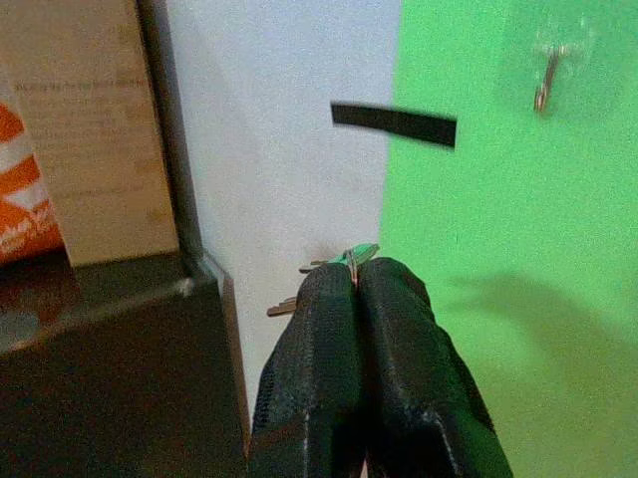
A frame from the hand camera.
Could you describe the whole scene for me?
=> A dark gripper reaches towards a wall that is pale on one side and bright green on the other, with what looks like a small bunch of keys and a green tag at its tips. A hook is mounted on the green part, and a dark strip crosses the border between the two colours. On the left, a cardboard box and something orange and white sit on a dark surface.
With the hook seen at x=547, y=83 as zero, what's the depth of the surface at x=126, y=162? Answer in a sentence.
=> Along the optical axis, the surface at x=126, y=162 is offset behind the hook seen at x=547, y=83 by 40.1 centimeters.
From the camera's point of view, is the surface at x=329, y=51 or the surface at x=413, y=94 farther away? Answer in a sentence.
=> Of the pair the surface at x=413, y=94 and the surface at x=329, y=51, the one farther out is the surface at x=329, y=51.
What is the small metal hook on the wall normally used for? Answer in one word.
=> Hanging
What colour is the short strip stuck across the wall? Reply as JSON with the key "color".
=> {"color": "black"}
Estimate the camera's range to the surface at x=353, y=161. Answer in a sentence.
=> The distance from the camera to the surface at x=353, y=161 is 30.8 centimeters.
